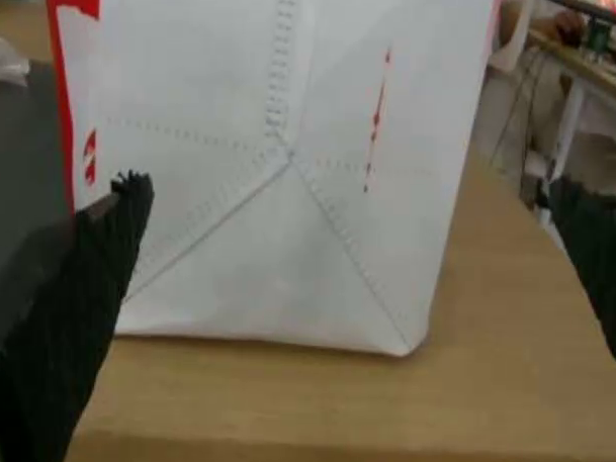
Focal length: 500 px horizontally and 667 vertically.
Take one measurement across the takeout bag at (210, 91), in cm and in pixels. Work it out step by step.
Actual span ≈ 21.7 cm
Opposite edges: (63, 91), (478, 91)
Span in the image = 478 - 63 = 415 px
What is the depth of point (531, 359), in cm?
33.0
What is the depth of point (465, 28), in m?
0.248
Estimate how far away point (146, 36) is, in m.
0.240
